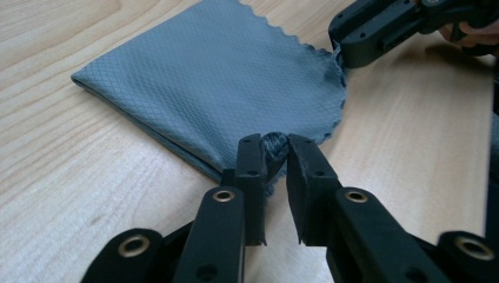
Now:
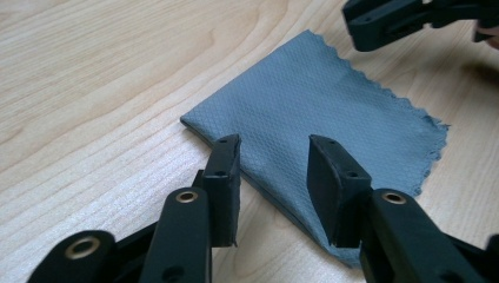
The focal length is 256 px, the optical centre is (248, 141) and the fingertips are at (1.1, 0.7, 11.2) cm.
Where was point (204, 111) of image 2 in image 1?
[97, 65]
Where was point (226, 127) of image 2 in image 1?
[121, 80]
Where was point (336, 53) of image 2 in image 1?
[251, 11]
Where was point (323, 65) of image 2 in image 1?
[237, 22]
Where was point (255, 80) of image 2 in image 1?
[160, 36]
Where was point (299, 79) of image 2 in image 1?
[211, 36]
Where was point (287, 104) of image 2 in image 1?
[197, 59]
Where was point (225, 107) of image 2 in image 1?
[122, 61]
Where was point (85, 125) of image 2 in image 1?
out of view
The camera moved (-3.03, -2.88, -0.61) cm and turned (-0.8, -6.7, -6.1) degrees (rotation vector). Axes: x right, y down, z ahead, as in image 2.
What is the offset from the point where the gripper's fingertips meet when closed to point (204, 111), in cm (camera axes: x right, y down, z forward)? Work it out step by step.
Match in image 1: (97, 65)
Lens distortion: small
With the camera's turn undone = (97, 65) rotated by (0.8, 6.7, 6.1) degrees = (143, 52)
Parallax in x = 143 − 204 = -61 px
Pixels from centre = 143 − 248 = -105 px
Depth = (focal length × move right − pixels from centre × move ahead) / parallax = (256 × (-3.03) − (-105) × (-0.61)) / (-61) = (-775.68 − 64.05) / (-61) = -839.73 / (-61) = 13.8 cm
Right of the camera = (x − centre x) × depth / focal length = (204 − 248) × 13.8 / 256 = -2.4 cm
Down from the camera = (y − centre y) × depth / focal length = (111 − 141) × 13.8 / 256 = -1.6 cm
Offset = (right, down, depth) − fingertips = (-2.4, -1.6, 13.8) − (1.1, 0.7, 11.2) = (-3.5, -2.3, 2.6) cm
Between the fingers? no
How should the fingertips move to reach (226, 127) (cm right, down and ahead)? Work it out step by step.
Match in image 1: (121, 80)
Lens distortion: small
With the camera's turn undone = (121, 80) rotated by (0.8, 6.7, 6.1) degrees = (163, 68)
Parallax in x = 163 − 226 = -63 px
Pixels from centre = 163 − 248 = -85 px
Depth = (focal length × move right − pixels from centre × move ahead) / parallax = (256 × (-3.03) − (-85) × (-0.61)) / (-63) = (-775.68 − 51.85) / (-63) = -827.53 / (-63) = 13.1 cm
Right of the camera = (x − centre x) × depth / focal length = (226 − 248) × 13.1 / 256 = -1.1 cm
Down from the camera = (y − centre y) × depth / focal length = (127 − 141) × 13.1 / 256 = -0.7 cm
Offset = (right, down, depth) − fingertips = (-1.1, -0.7, 13.1) − (1.1, 0.7, 11.2) = (-2.2, -1.4, 1.9) cm
Between the fingers? no
